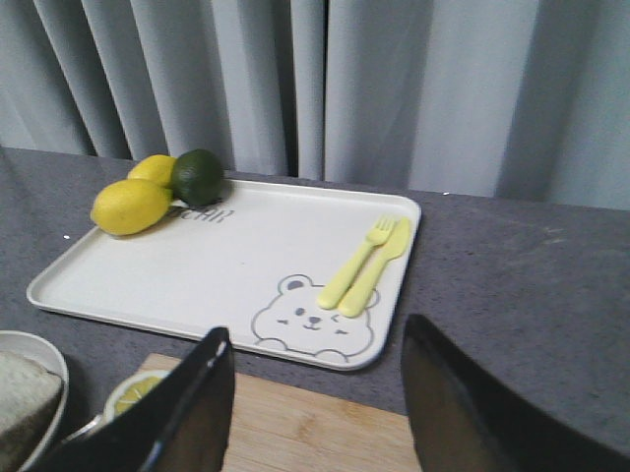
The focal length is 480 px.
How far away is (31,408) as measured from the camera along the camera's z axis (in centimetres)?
34.0

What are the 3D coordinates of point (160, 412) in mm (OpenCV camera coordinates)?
(-24, 30, 77)

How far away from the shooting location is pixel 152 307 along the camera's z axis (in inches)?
18.83

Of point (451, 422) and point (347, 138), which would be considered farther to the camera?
point (347, 138)

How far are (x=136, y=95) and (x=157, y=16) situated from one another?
0.466 feet

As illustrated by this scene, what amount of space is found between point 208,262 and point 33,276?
0.192 meters

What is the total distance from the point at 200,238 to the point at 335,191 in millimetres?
177

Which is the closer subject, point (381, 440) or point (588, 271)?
point (381, 440)

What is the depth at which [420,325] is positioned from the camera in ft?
0.352

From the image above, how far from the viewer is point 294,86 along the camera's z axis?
0.623 m

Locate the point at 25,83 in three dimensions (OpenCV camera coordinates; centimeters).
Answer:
(-43.2, -21.4, 73.7)

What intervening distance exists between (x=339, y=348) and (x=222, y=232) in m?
0.228

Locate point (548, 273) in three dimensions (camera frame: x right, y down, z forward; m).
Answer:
(0.234, 0.049, 0.483)

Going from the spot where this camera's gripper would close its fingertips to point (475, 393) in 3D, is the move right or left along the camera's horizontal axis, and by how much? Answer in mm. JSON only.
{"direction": "right", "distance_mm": 23}

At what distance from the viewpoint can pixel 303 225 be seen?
57.8cm

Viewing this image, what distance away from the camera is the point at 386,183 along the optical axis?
675 millimetres

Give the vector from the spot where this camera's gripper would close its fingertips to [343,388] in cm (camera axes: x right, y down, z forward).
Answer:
(2.2, 10.0, 27.3)

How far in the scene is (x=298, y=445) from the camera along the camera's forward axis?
0.338 metres

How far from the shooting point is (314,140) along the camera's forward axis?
25.09 inches

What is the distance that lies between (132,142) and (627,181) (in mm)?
672

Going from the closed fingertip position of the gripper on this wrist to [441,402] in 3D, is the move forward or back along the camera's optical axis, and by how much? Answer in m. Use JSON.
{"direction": "back", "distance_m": 0.033}

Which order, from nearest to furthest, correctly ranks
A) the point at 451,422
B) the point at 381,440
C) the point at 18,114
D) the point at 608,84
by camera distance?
the point at 451,422, the point at 381,440, the point at 608,84, the point at 18,114

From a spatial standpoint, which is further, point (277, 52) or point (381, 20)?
point (277, 52)

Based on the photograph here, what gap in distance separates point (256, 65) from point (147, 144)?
25.8cm

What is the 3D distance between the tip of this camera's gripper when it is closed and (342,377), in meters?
0.298

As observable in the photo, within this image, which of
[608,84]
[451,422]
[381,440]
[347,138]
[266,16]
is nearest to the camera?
[451,422]

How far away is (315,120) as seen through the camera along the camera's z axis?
62.1 centimetres
